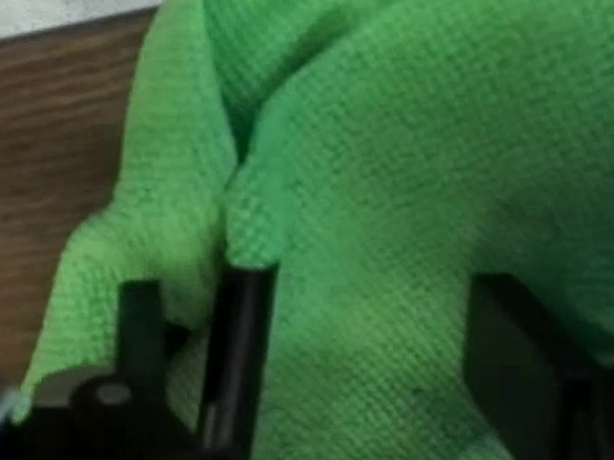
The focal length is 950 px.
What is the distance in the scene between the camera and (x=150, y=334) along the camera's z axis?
0.13 metres

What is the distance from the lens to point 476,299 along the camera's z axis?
6.07 inches

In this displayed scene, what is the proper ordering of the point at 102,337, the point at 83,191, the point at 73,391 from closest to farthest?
the point at 73,391
the point at 102,337
the point at 83,191

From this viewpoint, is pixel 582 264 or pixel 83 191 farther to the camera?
pixel 83 191

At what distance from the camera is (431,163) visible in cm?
15.8

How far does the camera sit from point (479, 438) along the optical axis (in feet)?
0.53

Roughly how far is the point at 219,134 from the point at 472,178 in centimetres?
4.1

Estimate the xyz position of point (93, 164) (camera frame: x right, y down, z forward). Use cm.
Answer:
(-4.2, -1.3, 18.1)

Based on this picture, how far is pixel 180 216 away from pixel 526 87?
0.186 ft

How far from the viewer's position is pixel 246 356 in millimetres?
149

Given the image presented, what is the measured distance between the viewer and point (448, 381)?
0.537 feet

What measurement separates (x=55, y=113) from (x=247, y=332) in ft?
0.20

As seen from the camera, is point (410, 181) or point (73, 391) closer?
point (73, 391)

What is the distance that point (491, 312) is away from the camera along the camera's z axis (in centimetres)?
14.8

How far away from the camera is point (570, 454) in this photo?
12.3cm

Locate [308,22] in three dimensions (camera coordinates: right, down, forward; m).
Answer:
(0.000, -0.035, 0.160)

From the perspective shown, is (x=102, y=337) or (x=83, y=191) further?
(x=83, y=191)

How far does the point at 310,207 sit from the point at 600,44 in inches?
1.95

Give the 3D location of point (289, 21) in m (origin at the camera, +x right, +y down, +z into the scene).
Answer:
(-0.003, -0.035, 0.160)

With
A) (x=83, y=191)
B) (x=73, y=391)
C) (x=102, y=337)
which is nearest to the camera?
(x=73, y=391)

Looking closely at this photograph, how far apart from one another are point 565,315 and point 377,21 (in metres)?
0.06

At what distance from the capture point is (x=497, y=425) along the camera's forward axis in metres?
0.14

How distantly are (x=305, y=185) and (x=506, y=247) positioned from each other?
33 mm
